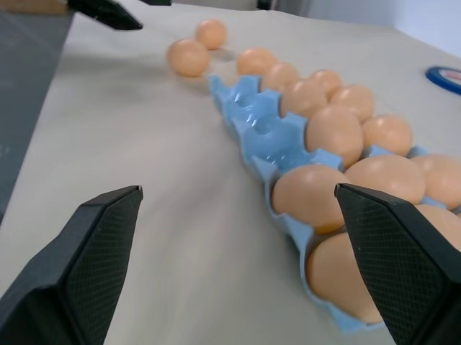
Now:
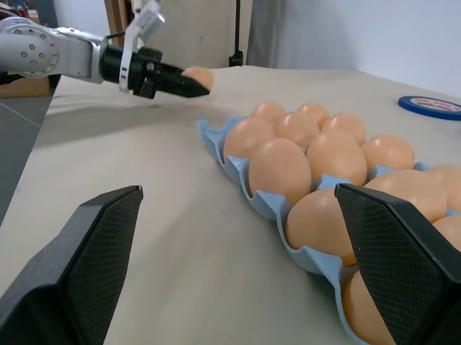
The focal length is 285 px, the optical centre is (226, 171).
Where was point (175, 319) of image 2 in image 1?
[165, 258]
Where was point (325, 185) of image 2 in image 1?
[317, 159]
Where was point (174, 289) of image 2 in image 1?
[168, 233]
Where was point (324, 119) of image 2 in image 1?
[336, 89]
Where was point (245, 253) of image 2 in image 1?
[234, 210]
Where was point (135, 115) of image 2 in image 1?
[150, 58]
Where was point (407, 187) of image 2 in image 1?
[391, 173]
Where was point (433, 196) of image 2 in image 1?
[414, 185]
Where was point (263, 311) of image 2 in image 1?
[241, 262]
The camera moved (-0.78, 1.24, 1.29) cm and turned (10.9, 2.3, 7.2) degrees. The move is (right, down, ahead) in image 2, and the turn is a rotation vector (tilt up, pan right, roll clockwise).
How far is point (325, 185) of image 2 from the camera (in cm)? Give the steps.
In image 1: (317, 159)
Lens distortion: small
Corrected for the turn = (317, 159) rotated by (-10.9, -2.3, -7.2) degrees = (306, 203)
Disparity in x = 306 - 325 = -19 px
Pixels from centre = 306 - 226 = 80 px
Depth = (focal length * move right - pixels from centre * move ahead) / disparity = (285 * (-0.78) - 80 * 1.29) / (-19) = (-222.3 - 103.2) / (-19) = -325.5 / (-19) = 17.1 cm
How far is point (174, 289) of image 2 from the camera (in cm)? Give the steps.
In image 1: (168, 233)
Lens distortion: small
Corrected for the turn = (168, 233) rotated by (-10.9, -2.3, -7.2) degrees = (164, 302)
Disparity in y = 302 - 289 = 13 px
Pixels from centre = 302 - 171 = 131 px
Depth = (focal length * move down - pixels from centre * move ahead) / disparity = (285 * 1.24 - 131 * 1.29) / 13 = (353.4 - 168.99) / 13 = 184.41 / 13 = 14.2 cm
